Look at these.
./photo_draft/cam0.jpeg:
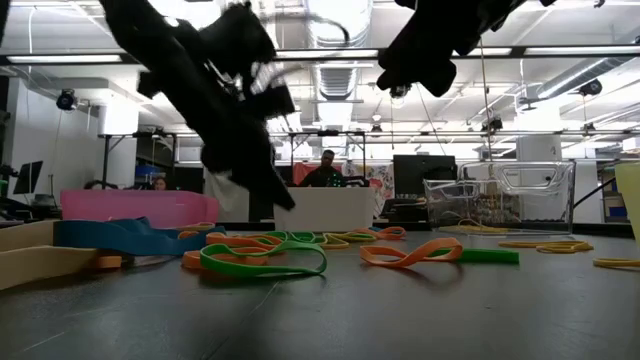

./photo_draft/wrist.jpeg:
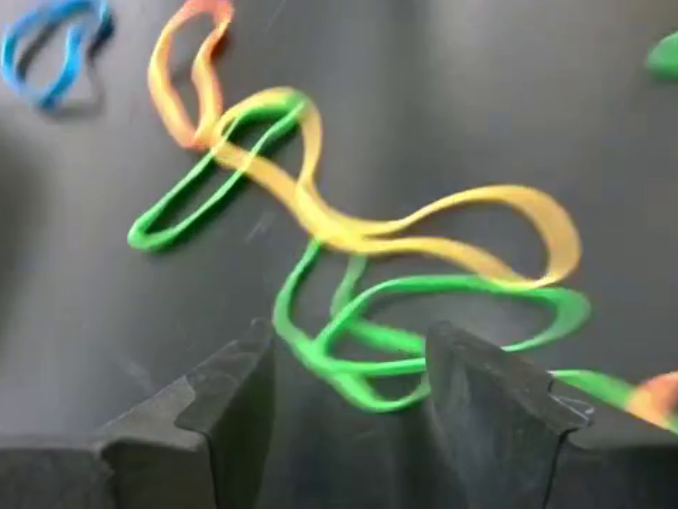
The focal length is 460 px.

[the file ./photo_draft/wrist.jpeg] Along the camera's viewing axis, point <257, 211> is 168 mm out.
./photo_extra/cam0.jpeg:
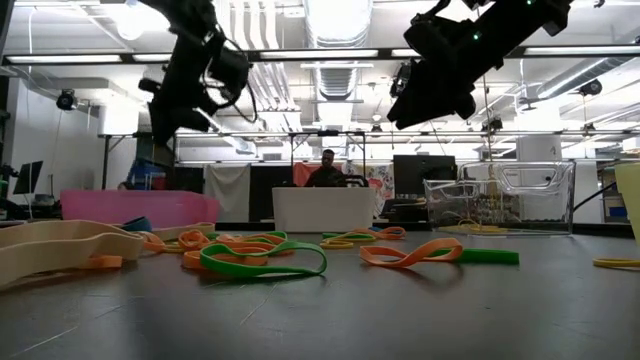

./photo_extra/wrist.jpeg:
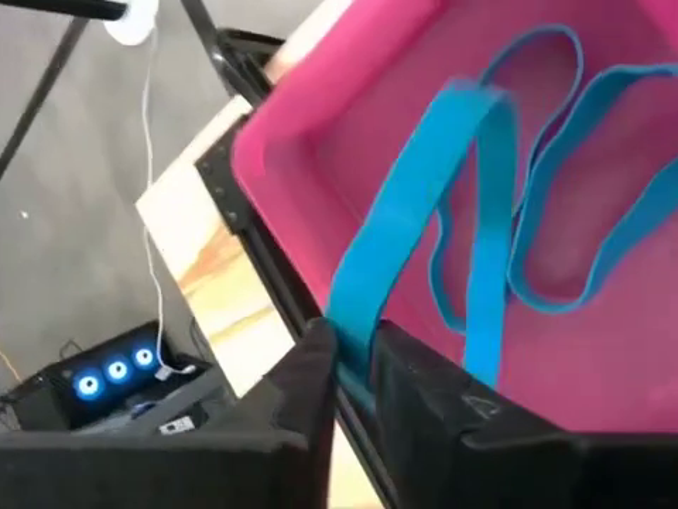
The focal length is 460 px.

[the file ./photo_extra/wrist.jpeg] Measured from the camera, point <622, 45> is 195 mm away.
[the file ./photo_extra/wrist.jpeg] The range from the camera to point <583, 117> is 203 mm.
